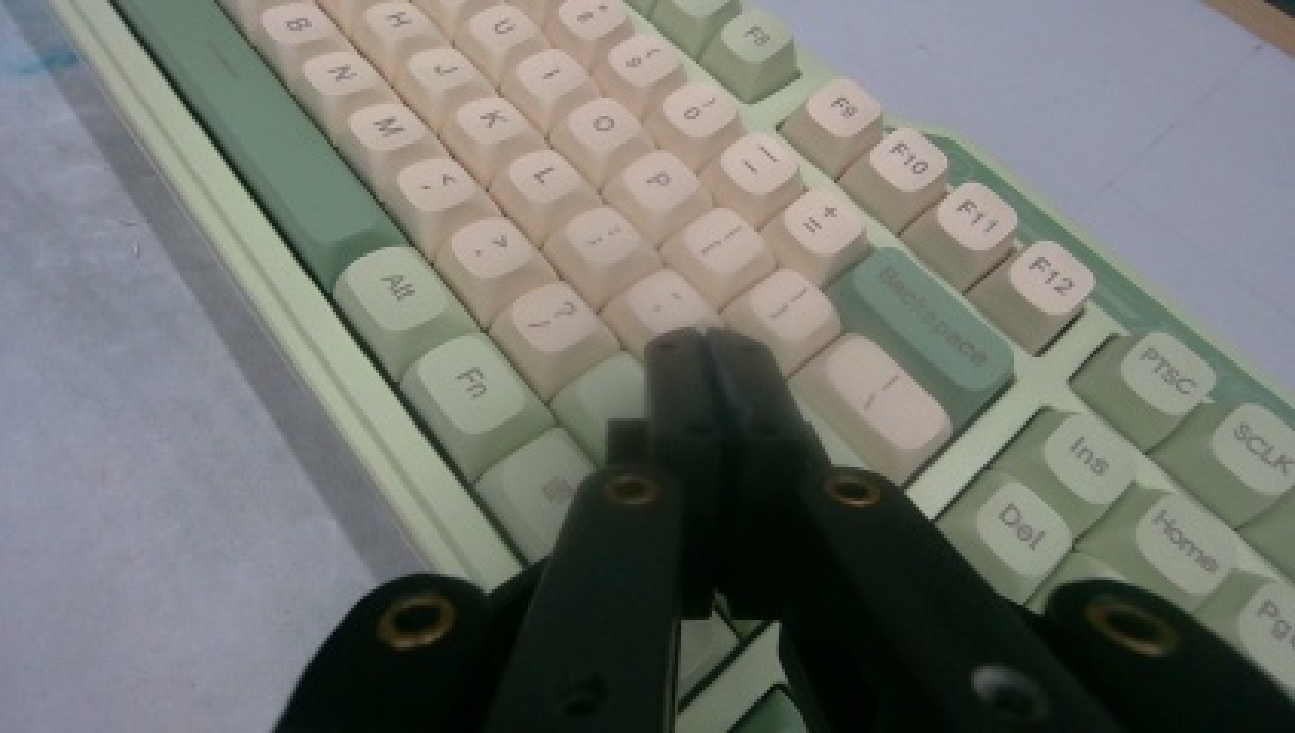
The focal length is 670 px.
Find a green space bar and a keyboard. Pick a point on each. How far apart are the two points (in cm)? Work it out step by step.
Green space bar: pixel (334, 224), depth ≈ 12.3 cm
Keyboard: pixel (502, 187), depth ≈ 13.4 cm
Difference in the image plane ≈ 3.0 cm
Depth difference = 13.4 - 12.3 = 1.1 cm
Straight-line distance = √(difference in the image plane² + depth difference²) = √(3.0² + 1.1²) = 3.2 cm
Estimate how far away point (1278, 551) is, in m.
0.117
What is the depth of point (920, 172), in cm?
14.1
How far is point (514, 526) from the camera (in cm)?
10.5
